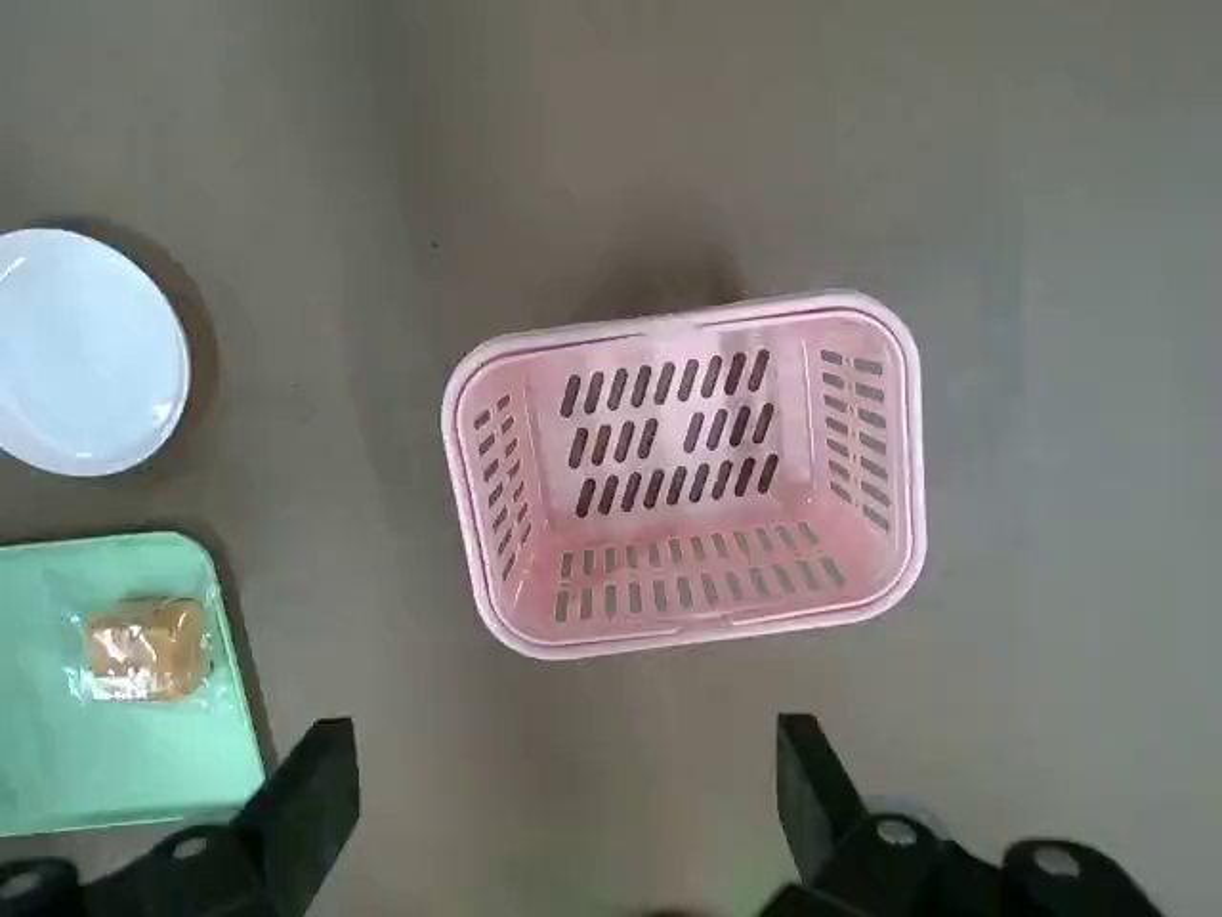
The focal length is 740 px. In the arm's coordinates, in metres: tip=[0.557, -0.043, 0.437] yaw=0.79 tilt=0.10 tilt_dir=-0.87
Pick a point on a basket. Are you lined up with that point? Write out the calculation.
Basket: at (686, 476)
Spot straight below the gripper: (608, 411)
Gap right in the picture ≈ 0.061 m
Gap up in the picture ≈ -0.053 m
Picture right, in the arm's axes = (cos(yaw), sin(yaw)) = (cos(0.79), sin(0.79)) = (0.704, 0.710)
Picture up, in the arm's axes = (-sin(yaw), cos(yaw)) = (-0.710, 0.704)
Move = gap right × picture right + gap up × picture up = 0.061 × (0.704, 0.710) + (-0.053) × (-0.710, 0.704) = (0.081, 0.006) m
Target = tip + move = (0.557, -0.043) + (0.081, 0.006) = (0.638, -0.037) m
Distance to move = √(0.081² + 0.006²) = 0.081 m
Lined up (within 0.02 m)? 0.081 ≥ 0.02, so no
